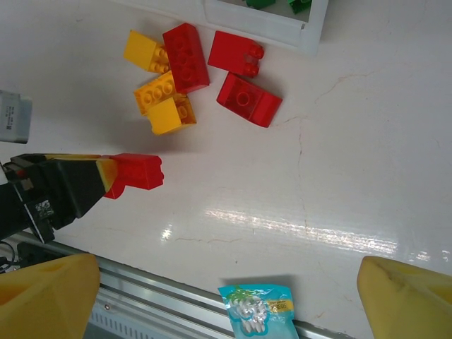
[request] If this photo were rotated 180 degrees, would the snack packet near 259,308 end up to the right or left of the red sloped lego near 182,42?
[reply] Left.
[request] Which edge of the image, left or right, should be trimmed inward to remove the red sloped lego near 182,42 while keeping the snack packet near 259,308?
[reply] Left.
